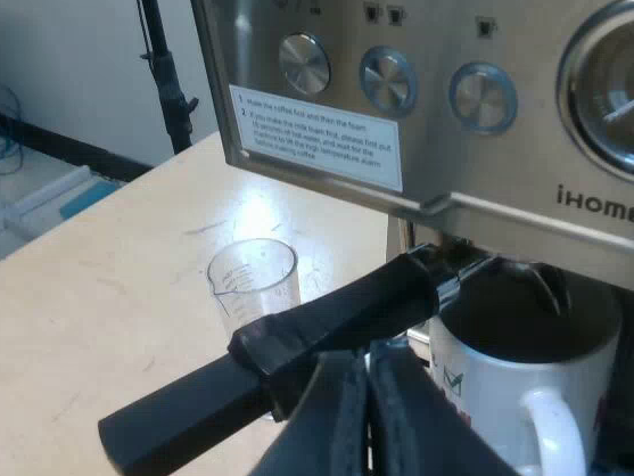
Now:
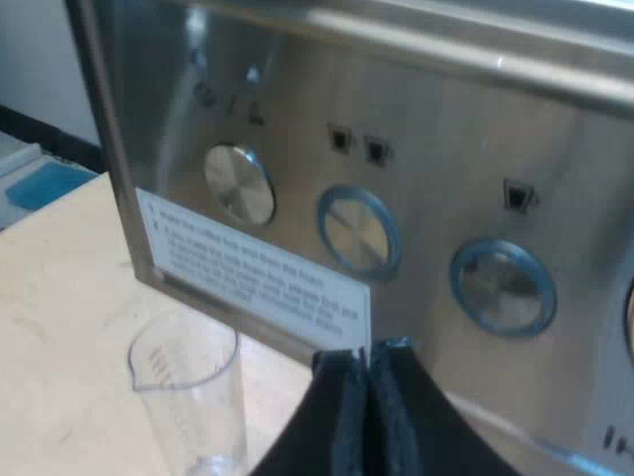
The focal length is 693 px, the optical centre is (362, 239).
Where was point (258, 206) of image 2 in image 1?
[318, 77]
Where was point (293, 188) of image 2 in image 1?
[342, 57]
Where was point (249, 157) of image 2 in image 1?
[312, 40]
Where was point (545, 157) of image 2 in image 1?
out of view
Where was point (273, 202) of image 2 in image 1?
[329, 71]
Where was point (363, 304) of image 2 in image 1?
[394, 137]
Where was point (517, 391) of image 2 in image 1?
[500, 176]
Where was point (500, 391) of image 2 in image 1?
[489, 180]
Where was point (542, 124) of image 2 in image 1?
out of view
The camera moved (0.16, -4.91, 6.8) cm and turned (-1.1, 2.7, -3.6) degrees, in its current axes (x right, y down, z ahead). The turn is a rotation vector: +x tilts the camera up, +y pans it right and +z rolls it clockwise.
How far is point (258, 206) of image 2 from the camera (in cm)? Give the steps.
Match in image 1: (318, 77)
Lens distortion: small
Corrected for the turn = (318, 77) rotated by (1.1, -2.7, 3.6) degrees = (296, 59)
Parallax in y = 59 - 206 = -147 px
Pixels from centre = 59 - 239 = -180 px
Depth = (focal length * move down - pixels from centre * move ahead) / parallax = (693 * (-4.91) - (-180) * 6.8) / (-147) = (-3402.63 - (-1224)) / (-147) = -2178.63 / (-147) = 14.8 cm
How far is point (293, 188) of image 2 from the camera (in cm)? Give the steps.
Match in image 1: (342, 57)
Lens distortion: small
Corrected for the turn = (342, 57) rotated by (1.1, -2.7, 3.6) degrees = (321, 40)
Parallax in y = 40 - 188 = -148 px
Pixels from centre = 40 - 239 = -199 px
Depth = (focal length * move down - pixels from centre * move ahead) / parallax = (693 * (-4.91) - (-199) * 6.8) / (-148) = (-3402.63 - (-1353.2)) / (-148) = -2049.43 / (-148) = 13.8 cm
